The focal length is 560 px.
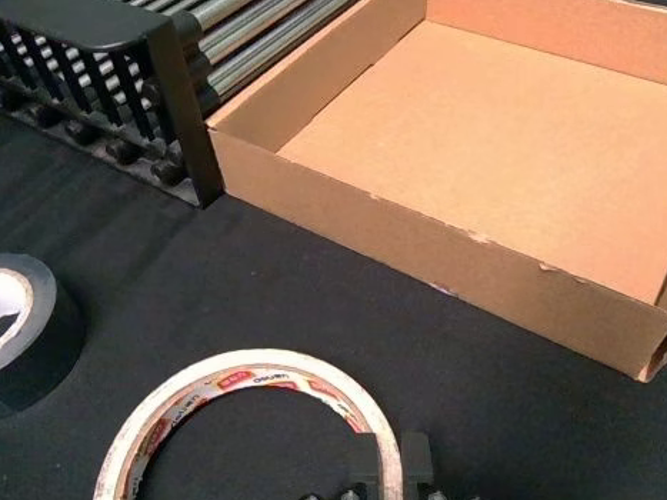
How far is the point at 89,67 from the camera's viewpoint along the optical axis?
10.17 inches

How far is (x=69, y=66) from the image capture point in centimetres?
27.4

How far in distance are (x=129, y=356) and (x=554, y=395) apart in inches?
6.19

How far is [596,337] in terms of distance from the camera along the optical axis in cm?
18.7

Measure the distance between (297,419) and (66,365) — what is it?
90mm

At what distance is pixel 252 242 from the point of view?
0.25 meters

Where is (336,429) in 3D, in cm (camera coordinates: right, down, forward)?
(0.1, 6.1, 18.9)

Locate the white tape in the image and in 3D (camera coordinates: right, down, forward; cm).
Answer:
[244, 463], at (-2.9, 7.0, 18.3)

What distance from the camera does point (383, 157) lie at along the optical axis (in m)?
0.28

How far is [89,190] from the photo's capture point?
286 mm

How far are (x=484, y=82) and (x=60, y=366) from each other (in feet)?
0.85

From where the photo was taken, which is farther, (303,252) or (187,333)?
(303,252)

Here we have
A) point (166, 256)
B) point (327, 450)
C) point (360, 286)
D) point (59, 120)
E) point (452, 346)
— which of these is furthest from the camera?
point (59, 120)

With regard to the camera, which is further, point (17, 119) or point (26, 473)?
point (17, 119)

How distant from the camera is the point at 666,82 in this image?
306 millimetres

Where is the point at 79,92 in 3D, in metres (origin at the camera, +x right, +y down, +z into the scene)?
(-0.124, -0.077, 0.286)

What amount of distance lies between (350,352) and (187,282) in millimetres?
78

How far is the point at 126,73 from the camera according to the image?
242 mm
